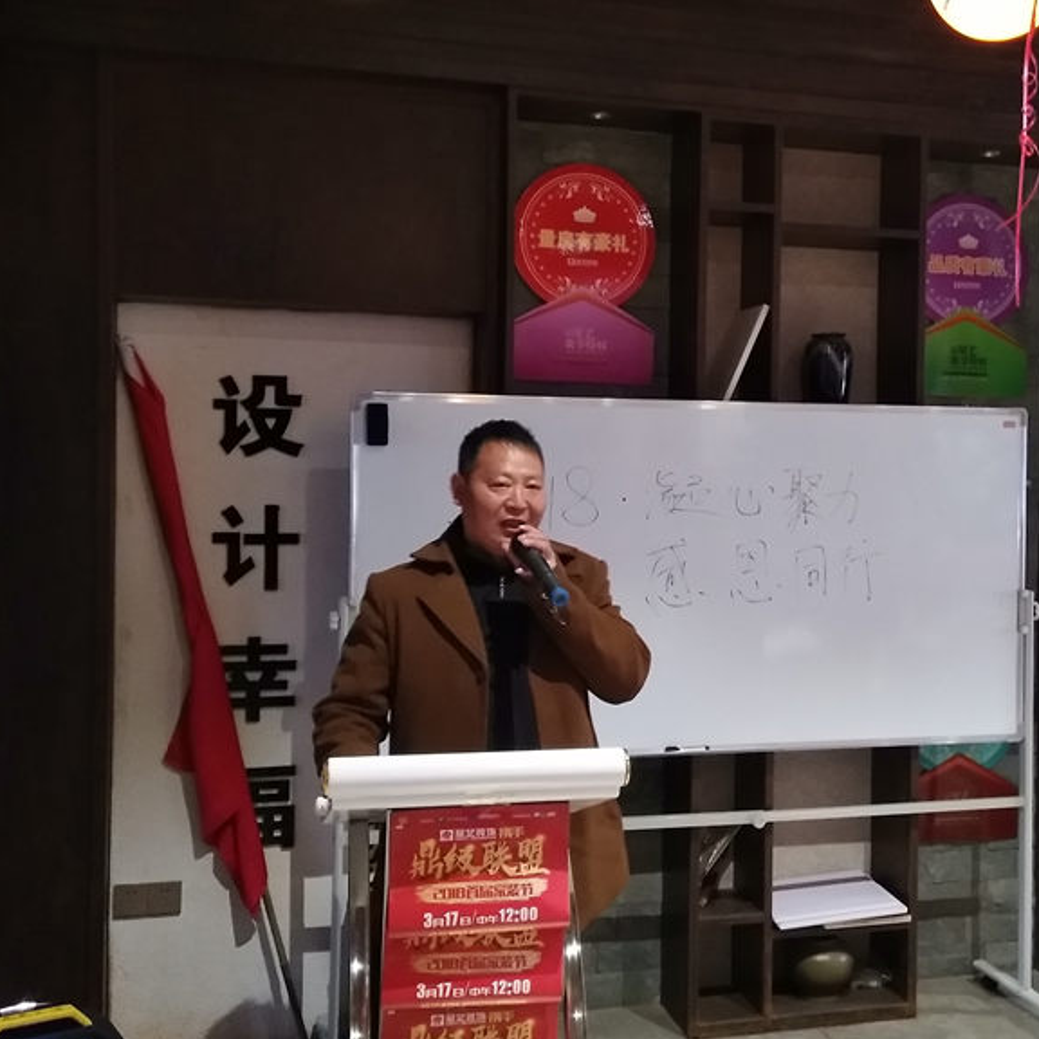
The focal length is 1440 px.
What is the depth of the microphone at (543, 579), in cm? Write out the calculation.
Edges: (513, 539), (566, 608)
True size across the line of sight ≈ 15.8 cm
Size in the image = √((566 - 513)² + (608 - 539)²) = 87 px
Depth = focal length · true size / size in the image = 1440 · 15.8 / 87 = 261.5 cm
